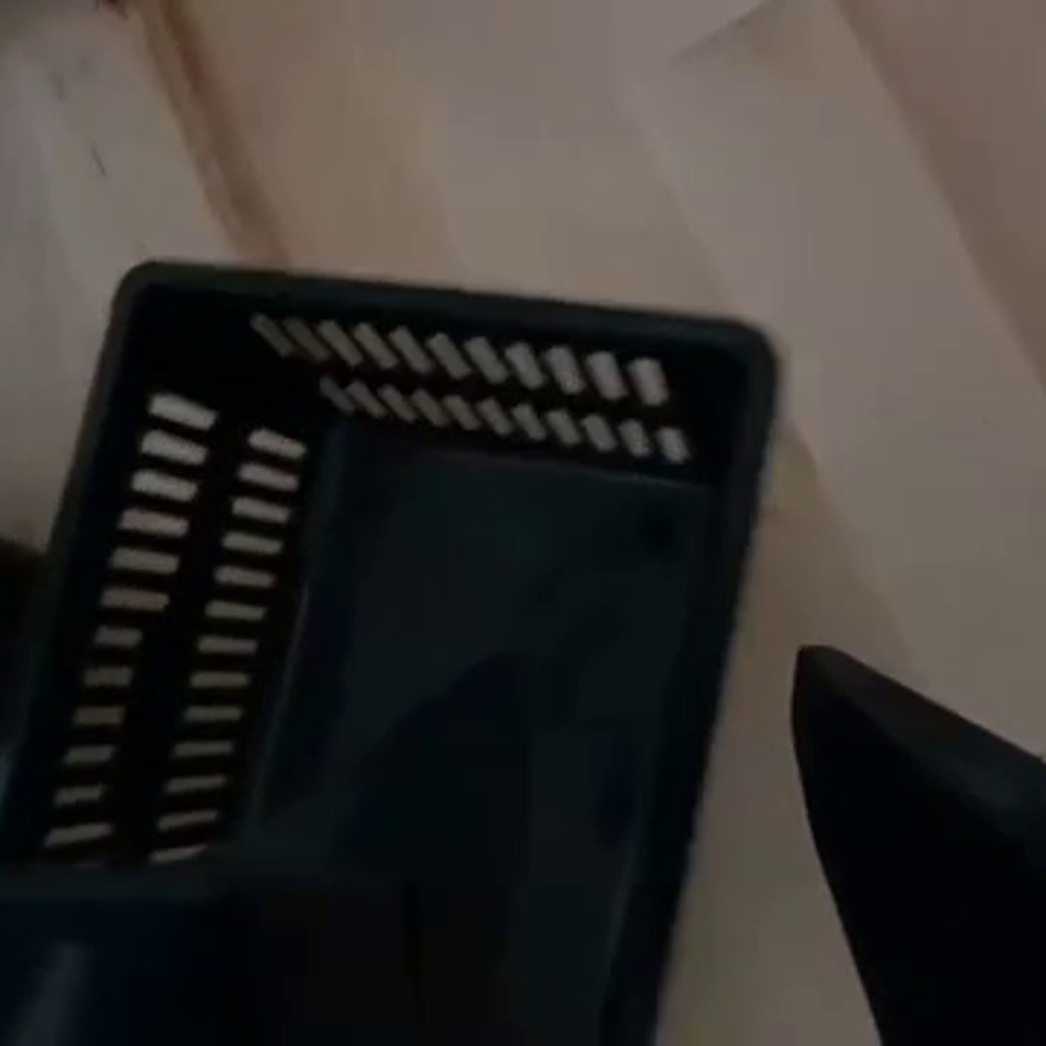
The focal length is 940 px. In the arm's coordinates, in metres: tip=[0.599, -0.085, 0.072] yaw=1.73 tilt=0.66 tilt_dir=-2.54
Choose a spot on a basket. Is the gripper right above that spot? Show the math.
Basket: at (408, 509)
Going straight down, the gripper lands at: (776, 720)
Error right in the picture ≈ -0.080 m
Error up in the picture ≈ 0.047 m
Picture right, in the arm's axes = (cos(yaw), sin(yaw)) = (cos(1.73), sin(1.73)) = (-0.159, 0.987)
Picture up, in the arm's axes = (-sin(yaw), cos(yaw)) = (-0.987, -0.159)
Move = error right × picture right + error up × picture up = -0.080 × (-0.159, 0.987) + 0.047 × (-0.987, -0.159) = (-0.034, -0.086) m
Goal = tip + move = (0.599, -0.085) + (-0.034, -0.086) = (0.565, -0.171) m
Distance to move = √((-0.034)² + (-0.086)²) = 0.092 m
Lined up (within 0.02 m)? 0.092 ≥ 0.02, so no
